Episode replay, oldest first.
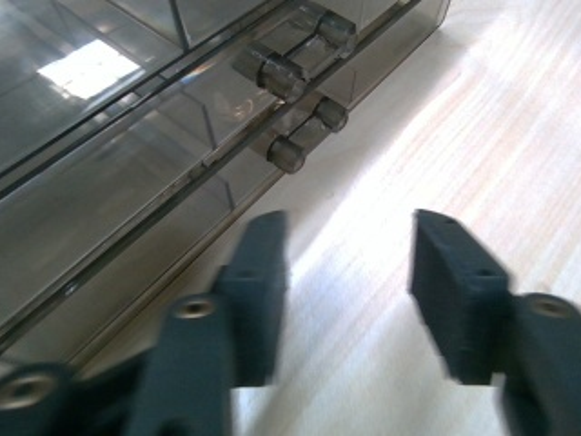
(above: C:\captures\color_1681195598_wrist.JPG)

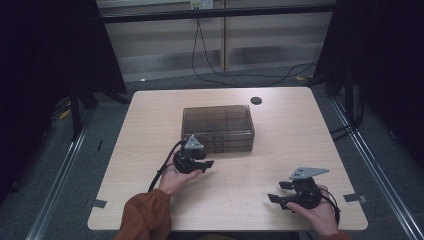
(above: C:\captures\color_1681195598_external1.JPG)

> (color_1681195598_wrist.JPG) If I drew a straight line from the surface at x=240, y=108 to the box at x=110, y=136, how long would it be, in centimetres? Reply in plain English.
Approximately 4.0 centimetres.
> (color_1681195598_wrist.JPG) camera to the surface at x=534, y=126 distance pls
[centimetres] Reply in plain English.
Roughly 17.3 centimetres from the viewpoint.
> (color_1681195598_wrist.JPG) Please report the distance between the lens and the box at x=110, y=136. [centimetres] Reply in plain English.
8.6 centimetres.
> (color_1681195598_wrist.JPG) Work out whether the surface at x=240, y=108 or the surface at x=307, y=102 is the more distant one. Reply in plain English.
The surface at x=307, y=102 is farther.
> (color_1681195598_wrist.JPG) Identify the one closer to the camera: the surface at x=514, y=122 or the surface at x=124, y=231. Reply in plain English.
The surface at x=124, y=231 is closer to the camera.
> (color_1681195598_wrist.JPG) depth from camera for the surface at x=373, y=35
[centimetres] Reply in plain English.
The depth is 15.1 centimetres.
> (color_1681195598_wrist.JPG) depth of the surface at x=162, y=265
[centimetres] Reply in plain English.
Depth: 13.4 centimetres.
